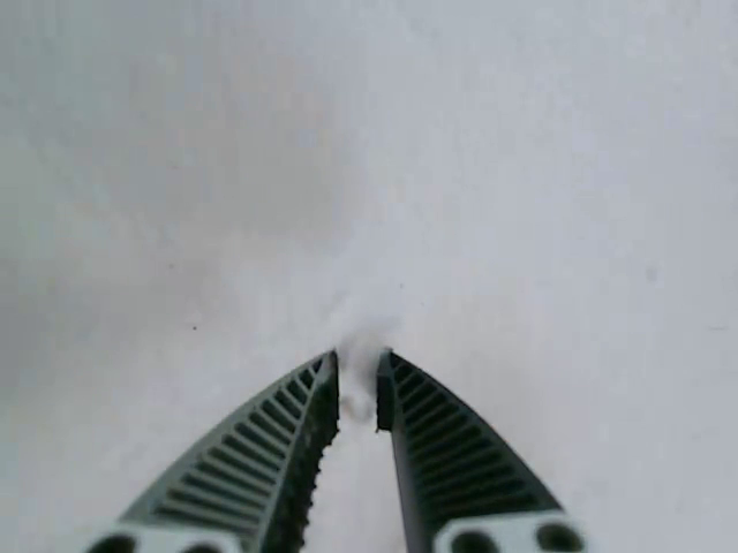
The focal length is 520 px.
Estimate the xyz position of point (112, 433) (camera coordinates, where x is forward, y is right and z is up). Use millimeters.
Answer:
(149, -73, -45)

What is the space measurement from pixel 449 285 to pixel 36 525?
140 mm

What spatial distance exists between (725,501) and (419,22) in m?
0.217

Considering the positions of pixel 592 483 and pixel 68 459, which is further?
pixel 592 483

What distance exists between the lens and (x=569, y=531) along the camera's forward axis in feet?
0.255

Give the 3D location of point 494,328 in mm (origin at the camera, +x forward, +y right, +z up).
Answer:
(180, 43, -18)

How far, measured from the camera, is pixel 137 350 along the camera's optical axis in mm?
151

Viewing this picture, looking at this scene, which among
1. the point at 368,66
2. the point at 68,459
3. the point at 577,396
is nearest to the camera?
the point at 68,459

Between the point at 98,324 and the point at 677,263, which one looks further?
the point at 677,263

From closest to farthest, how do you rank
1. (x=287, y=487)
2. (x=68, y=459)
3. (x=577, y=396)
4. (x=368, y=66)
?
(x=287, y=487), (x=68, y=459), (x=368, y=66), (x=577, y=396)

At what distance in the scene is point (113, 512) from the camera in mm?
150

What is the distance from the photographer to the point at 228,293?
0.157 meters

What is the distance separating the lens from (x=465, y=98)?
6.94 inches

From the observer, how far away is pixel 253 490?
8.7 centimetres

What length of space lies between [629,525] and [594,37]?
18.0 cm

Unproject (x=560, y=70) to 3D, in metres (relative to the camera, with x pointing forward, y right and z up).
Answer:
(0.185, 0.068, 0.073)

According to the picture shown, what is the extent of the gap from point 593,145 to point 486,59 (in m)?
0.050

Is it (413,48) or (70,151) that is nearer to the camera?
(70,151)

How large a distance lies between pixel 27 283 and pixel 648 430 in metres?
0.213

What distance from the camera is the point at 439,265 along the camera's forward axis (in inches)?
6.86

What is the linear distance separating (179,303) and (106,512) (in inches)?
2.46

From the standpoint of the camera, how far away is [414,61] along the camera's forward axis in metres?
0.172

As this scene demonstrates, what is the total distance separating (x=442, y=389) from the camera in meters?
0.114
